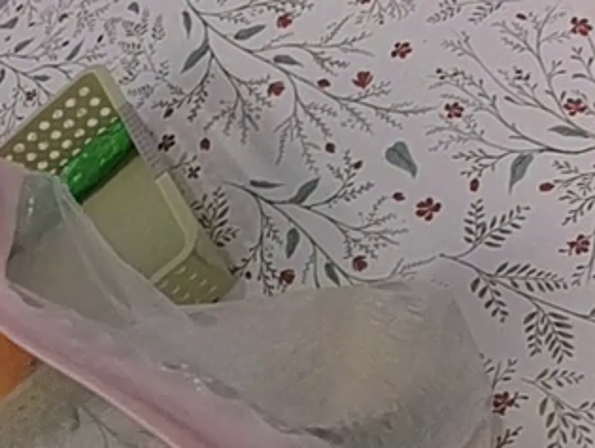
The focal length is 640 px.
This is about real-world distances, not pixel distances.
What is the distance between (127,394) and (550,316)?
36.4 cm

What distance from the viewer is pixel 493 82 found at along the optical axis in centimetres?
46.2

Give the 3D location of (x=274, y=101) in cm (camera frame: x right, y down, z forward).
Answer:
(-1.9, -10.1, 52.2)

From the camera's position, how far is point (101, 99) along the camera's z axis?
1.704ft

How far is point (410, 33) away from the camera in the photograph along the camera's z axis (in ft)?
1.654

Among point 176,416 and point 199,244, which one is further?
point 199,244

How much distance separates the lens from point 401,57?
49.8 centimetres

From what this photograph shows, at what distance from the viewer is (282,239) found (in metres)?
0.470

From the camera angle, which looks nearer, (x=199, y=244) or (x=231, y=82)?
(x=199, y=244)

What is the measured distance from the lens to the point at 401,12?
516 mm

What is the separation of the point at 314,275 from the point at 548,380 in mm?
176

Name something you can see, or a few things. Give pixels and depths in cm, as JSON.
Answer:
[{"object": "green cucumber", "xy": [93, 161], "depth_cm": 52.8}]

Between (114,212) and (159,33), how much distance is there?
7.70 inches

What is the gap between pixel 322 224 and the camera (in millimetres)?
464

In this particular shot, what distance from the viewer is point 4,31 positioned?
71.6 cm

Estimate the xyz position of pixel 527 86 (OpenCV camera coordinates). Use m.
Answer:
(0.171, -0.102, 0.450)

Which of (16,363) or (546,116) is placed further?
(16,363)

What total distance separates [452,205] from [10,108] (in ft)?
1.589
